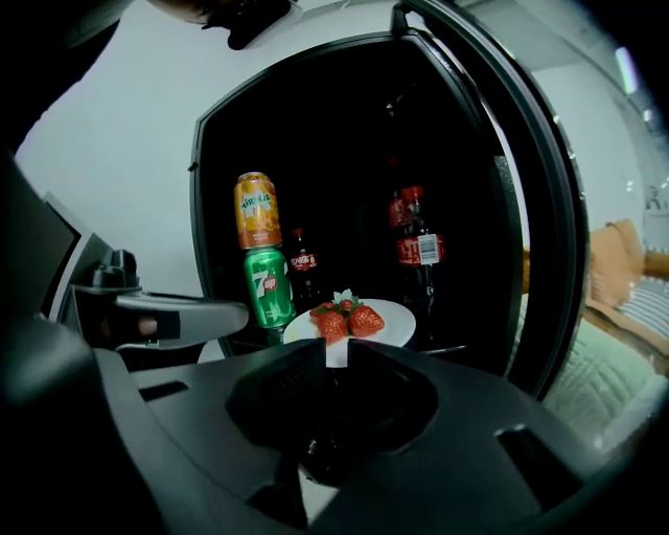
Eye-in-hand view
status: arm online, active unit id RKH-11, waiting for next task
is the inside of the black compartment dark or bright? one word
dark
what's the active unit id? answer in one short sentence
the active unit id is RKH-11.
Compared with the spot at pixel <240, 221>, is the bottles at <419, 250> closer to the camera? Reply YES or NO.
YES
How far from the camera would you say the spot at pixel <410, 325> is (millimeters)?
141 millimeters
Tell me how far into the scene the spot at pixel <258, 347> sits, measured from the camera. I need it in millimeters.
163 millimeters
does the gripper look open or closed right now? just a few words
it looks nearly closed
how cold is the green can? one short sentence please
i can't tell its temperature from a photo.
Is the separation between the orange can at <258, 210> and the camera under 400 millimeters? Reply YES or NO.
YES
